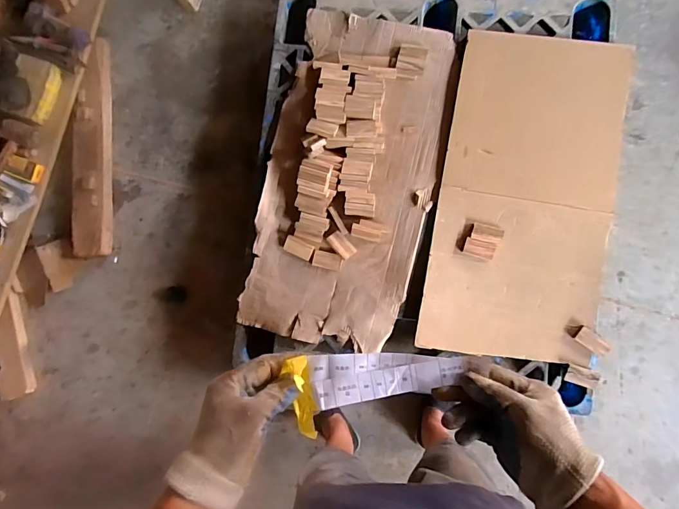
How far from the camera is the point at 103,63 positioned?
1.318 metres

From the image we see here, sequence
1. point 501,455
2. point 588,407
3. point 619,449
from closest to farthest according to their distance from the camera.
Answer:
point 501,455
point 588,407
point 619,449

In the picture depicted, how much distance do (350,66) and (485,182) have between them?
0.486m

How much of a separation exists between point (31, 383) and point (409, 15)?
1.661m

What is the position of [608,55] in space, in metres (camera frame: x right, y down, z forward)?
(0.675, -0.499, 1.049)

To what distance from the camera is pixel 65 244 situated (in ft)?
4.459

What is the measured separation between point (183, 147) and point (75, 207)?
1.288 feet

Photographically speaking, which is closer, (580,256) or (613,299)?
(580,256)

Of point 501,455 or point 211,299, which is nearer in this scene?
point 501,455

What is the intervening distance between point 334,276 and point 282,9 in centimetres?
80.1

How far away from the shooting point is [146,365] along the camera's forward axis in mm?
1344

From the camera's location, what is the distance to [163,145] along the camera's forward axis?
4.520ft

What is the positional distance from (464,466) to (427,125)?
871mm

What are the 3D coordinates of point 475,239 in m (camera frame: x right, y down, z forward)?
(0.372, -0.040, 1.125)

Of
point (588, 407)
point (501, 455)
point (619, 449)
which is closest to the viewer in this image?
point (501, 455)

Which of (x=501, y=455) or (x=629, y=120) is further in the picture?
(x=629, y=120)

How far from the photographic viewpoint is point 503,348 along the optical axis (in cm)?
109.1

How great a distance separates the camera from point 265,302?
3.825ft

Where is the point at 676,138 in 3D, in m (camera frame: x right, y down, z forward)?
(0.986, -0.340, 1.218)

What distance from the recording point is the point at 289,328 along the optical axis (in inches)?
44.93

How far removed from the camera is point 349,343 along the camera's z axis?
113.2 centimetres

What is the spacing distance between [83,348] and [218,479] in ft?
4.091

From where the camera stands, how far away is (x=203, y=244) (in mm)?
1349
